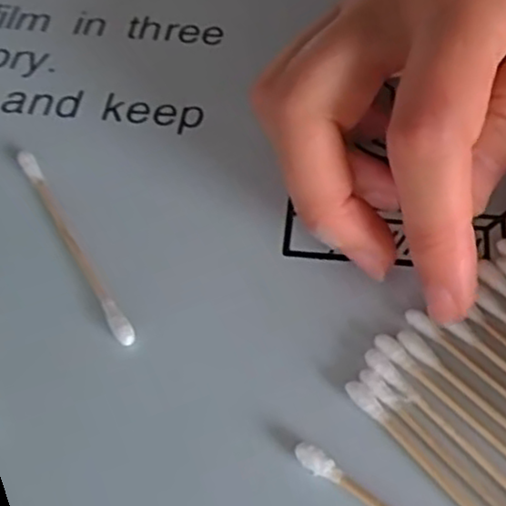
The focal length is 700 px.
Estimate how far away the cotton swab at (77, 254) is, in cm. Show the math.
Edge pixels: (23, 150), (131, 345)
Actual size ~ 5.9 cm
Size in pixels = sqrt((131 - 23)**2 + (345 - 150)**2) = 223 px
Distance = focal length * actual size / size in pixels = 700 * 5.9 / 223 = 18.5 cm
